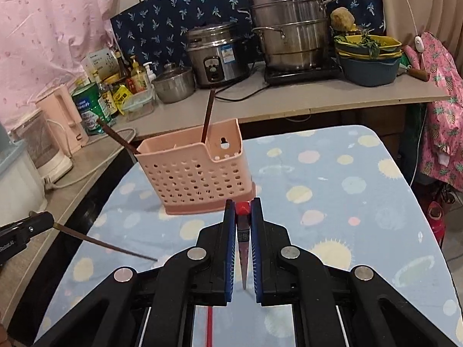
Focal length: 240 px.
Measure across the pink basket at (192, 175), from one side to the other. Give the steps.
True span ~ 15.9 cm
Edge pixels: (184, 129), (206, 212)
Span in the image = sqrt((206 - 184)**2 + (212 - 129)**2) = 86 px
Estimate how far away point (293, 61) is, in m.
0.778
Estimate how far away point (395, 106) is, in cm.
69.7
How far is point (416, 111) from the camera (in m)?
0.700
